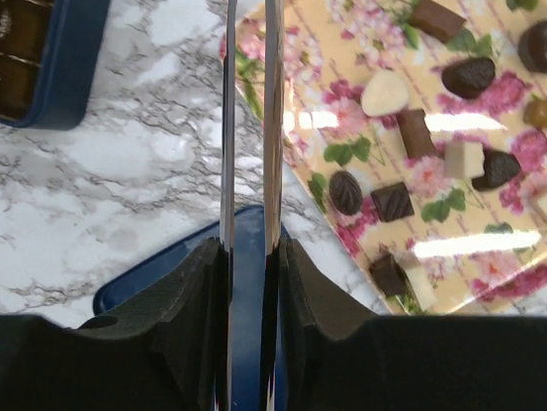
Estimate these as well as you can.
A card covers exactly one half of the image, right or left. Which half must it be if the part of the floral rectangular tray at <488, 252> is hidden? Right
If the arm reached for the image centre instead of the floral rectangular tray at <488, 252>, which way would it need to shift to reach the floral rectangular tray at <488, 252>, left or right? Right
